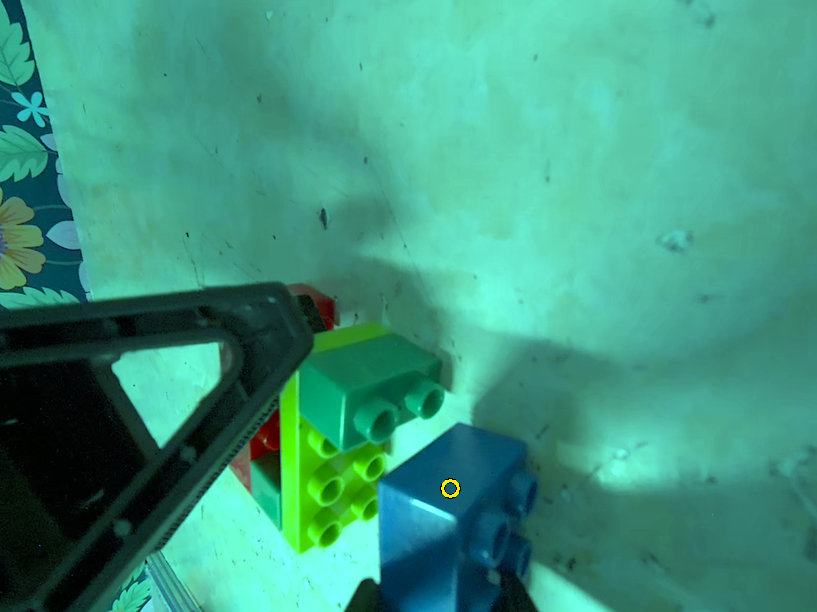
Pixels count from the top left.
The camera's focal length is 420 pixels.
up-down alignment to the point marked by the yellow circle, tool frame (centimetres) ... 3.0 up
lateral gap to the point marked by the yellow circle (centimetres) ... 0.4 to the right
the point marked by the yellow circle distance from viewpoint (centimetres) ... 8.3
